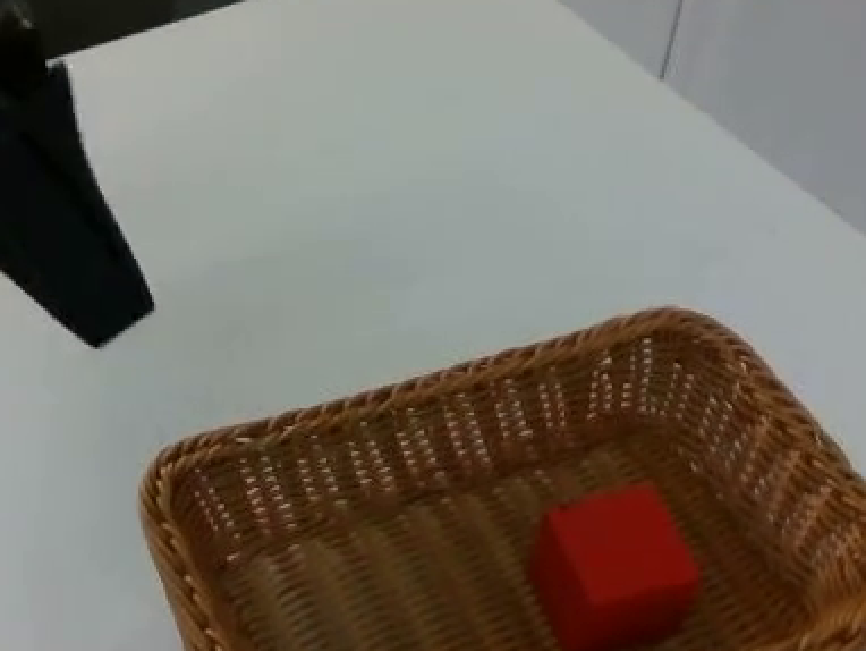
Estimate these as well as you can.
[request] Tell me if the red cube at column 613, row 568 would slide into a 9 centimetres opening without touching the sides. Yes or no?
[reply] Yes.
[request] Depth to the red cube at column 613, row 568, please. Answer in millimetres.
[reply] It's about 564 millimetres away.
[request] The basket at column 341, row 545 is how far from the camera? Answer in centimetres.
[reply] The depth is 63.4 centimetres.
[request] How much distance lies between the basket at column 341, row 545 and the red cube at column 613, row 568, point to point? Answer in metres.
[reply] Straight line: 0.130 metres.
